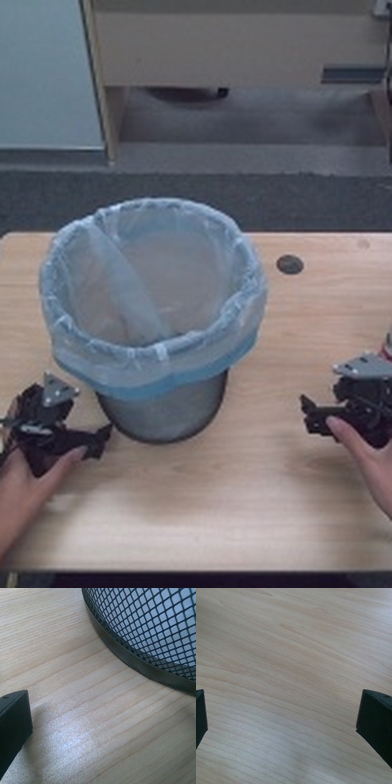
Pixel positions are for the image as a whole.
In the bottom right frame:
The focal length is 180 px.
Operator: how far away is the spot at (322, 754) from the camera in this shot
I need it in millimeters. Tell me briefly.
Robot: In camera coordinates, the spot at (322, 754) has a depth of 157 mm.
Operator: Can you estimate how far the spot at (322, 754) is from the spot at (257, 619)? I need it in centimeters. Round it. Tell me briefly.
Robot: The real-world distance between the spot at (257, 619) and the spot at (322, 754) is approximately 18 cm.
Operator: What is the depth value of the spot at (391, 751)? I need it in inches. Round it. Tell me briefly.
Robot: The camera is separated from the spot at (391, 751) by 3 in.
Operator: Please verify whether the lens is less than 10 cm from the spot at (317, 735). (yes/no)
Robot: no
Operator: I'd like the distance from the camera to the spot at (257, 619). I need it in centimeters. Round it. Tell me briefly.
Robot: In this image, the depth of the spot at (257, 619) is roughly 23 cm.
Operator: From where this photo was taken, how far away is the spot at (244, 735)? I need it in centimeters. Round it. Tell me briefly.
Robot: The spot at (244, 735) is at a depth of 15 cm.
